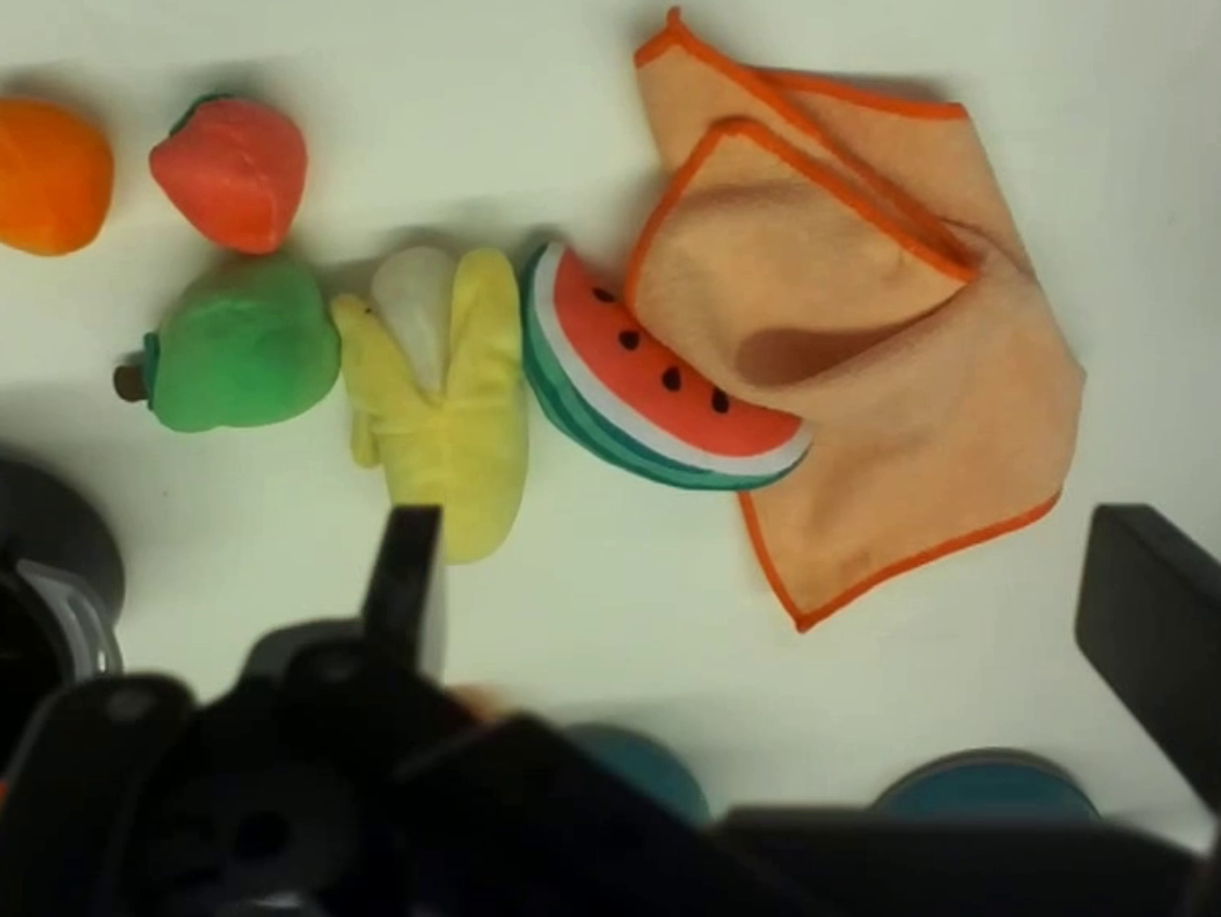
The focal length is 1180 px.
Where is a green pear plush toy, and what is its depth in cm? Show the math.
Pixel: (239, 363)
Endpoints: (176, 430), (315, 279)
Size in pixels = sqrt((315 - 176)^2 + (430 - 279)^2) = 205 px
Actual size ≈ 7.8 cm
Distance = focal length * actual size / size in pixels = 1180 * 7.8 / 205 = 44.9 cm
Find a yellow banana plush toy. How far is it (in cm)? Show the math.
Pixel: (432, 339)
Endpoints: (353, 410), (525, 400)
Size in pixels = sqrt((525 - 353)^2 + (410 - 400)^2) = 172 px
Actual size ≈ 6.5 cm
Distance = focal length * actual size / size in pixels = 1180 * 6.5 / 172 = 44.6 cm
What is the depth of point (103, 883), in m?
0.087
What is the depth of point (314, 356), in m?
0.433
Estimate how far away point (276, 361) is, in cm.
42.2
